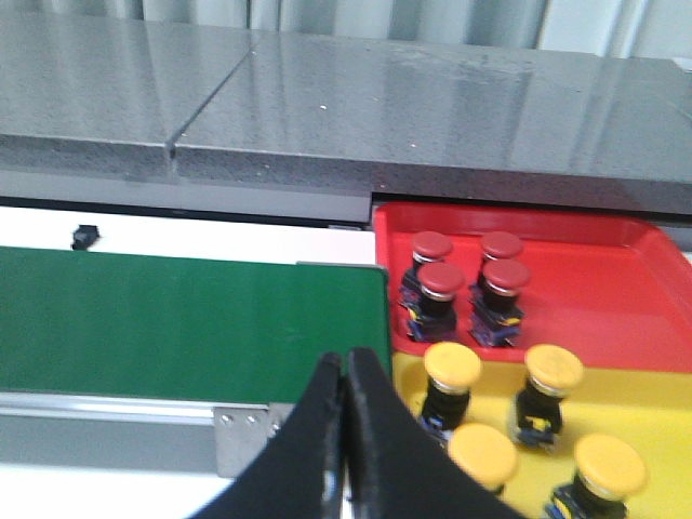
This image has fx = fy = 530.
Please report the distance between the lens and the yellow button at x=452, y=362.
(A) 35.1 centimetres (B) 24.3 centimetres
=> A
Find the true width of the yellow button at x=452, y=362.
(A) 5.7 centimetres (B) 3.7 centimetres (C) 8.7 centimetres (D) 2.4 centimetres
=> B
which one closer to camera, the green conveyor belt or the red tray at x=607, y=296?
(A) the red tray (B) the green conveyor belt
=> B
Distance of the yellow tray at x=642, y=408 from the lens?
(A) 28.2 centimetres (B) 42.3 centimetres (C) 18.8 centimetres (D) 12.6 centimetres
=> B
